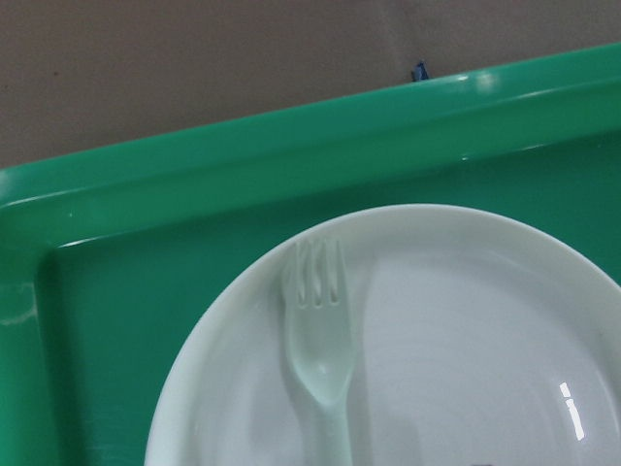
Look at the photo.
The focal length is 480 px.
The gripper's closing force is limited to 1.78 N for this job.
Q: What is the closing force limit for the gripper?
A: 1.78 N
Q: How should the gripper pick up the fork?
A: Grip it gently by the handle, since it looks like light plastic that could bend or slip.
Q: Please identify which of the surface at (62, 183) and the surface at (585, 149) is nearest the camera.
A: The surface at (62, 183).
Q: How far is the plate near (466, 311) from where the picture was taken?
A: Around 185 mm.
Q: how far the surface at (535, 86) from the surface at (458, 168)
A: Around 44 mm.
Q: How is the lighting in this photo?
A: The lighting is rather dim, with a few bright reflections on the shiny surfaces.
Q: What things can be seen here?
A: A fork, a white plate, a green tray and a small dark blue item at the tray's edge.
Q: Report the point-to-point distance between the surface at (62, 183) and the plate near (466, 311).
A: Around 152 mm.
